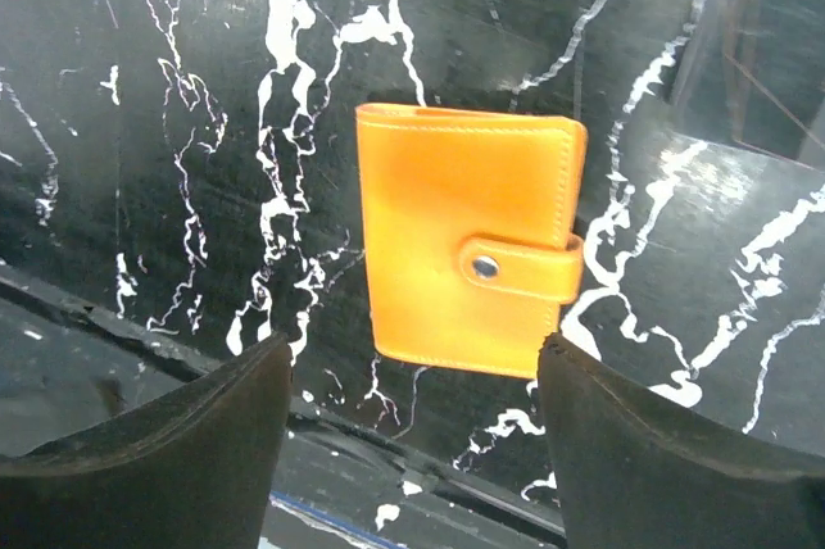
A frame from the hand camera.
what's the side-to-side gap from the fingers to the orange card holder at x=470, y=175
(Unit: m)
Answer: right: 0.019 m
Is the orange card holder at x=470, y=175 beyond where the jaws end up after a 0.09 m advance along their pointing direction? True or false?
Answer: false
